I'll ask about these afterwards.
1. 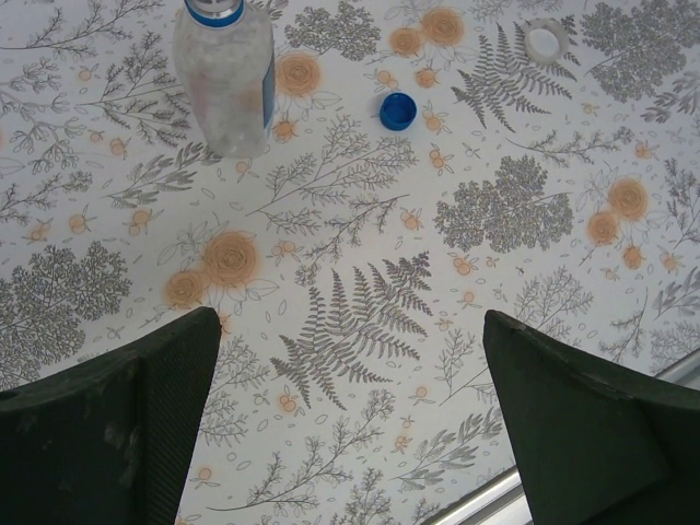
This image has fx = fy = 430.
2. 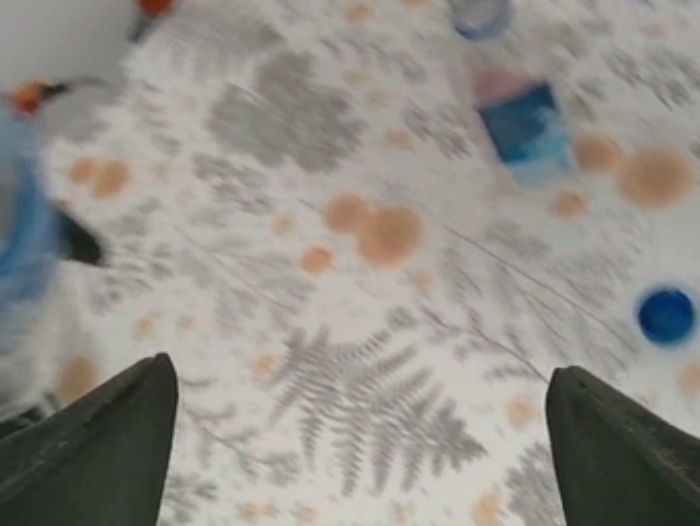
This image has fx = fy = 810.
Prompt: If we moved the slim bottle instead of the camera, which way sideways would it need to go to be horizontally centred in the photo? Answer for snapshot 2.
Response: left

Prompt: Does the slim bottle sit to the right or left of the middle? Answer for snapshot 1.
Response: left

